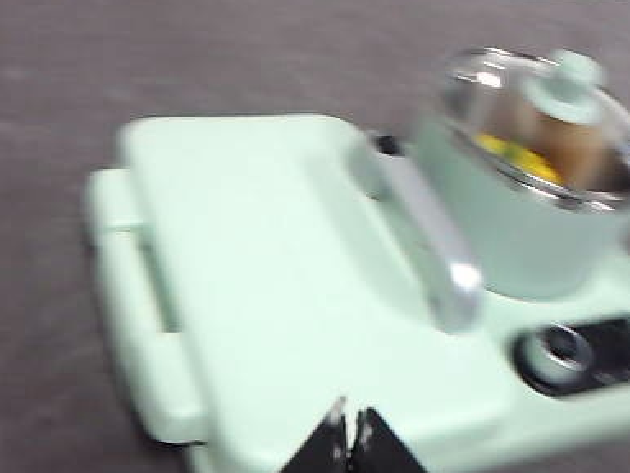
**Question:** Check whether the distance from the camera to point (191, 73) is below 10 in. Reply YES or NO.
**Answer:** NO

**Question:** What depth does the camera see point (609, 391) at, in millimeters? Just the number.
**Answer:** 438

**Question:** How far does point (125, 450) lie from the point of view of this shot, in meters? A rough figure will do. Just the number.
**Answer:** 0.41

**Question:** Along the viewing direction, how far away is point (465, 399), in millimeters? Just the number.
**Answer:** 370

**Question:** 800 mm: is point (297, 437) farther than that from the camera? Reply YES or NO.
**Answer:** NO

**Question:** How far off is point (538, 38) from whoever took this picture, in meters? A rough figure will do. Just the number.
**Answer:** 0.91

